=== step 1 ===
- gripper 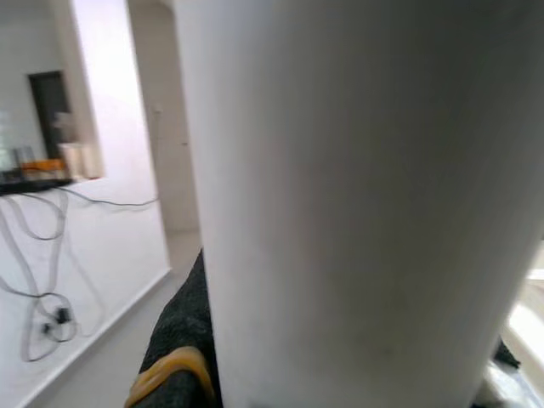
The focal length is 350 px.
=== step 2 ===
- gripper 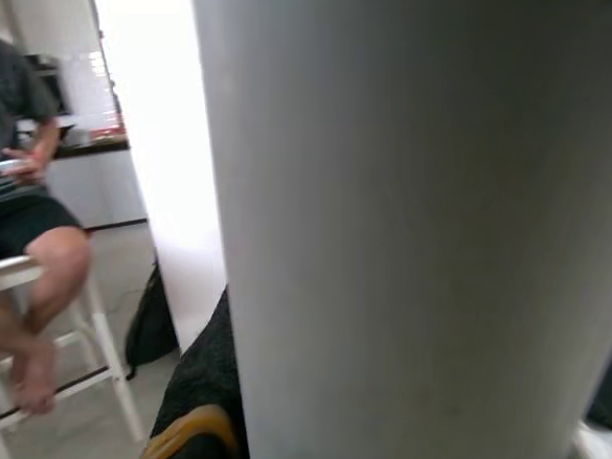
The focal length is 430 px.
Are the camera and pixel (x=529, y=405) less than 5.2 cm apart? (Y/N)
N
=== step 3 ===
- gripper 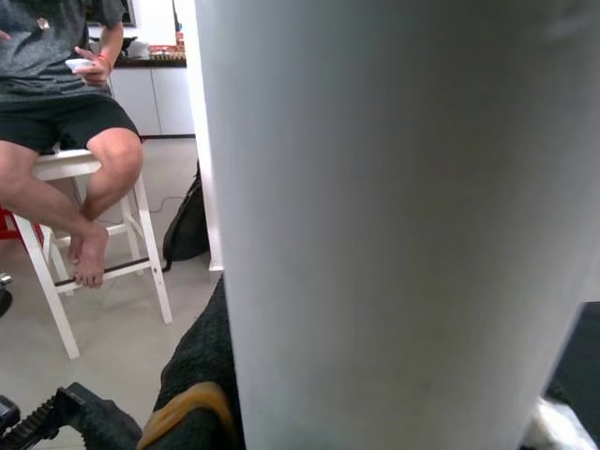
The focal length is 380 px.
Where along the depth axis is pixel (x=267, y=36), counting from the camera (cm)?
In camera coordinates, pixel (x=267, y=36) has a depth of 7.0 cm.
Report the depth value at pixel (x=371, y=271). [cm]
Pixel (x=371, y=271) lies at roughly 7.5 cm from the camera.
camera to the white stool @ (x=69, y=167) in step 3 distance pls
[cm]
The camera depth at the white stool @ (x=69, y=167) in step 3 is 114.3 cm.
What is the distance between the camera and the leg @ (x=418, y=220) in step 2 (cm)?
The leg @ (x=418, y=220) in step 2 sits 5.7 cm from the camera.
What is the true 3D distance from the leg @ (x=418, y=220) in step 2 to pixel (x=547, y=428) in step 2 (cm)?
The estimated distance from pixel (x=547, y=428) in step 2 to the leg @ (x=418, y=220) in step 2 is 4.5 cm.
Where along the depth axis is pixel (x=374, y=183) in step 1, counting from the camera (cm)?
From the look of it, pixel (x=374, y=183) in step 1 is 5.1 cm from the camera.
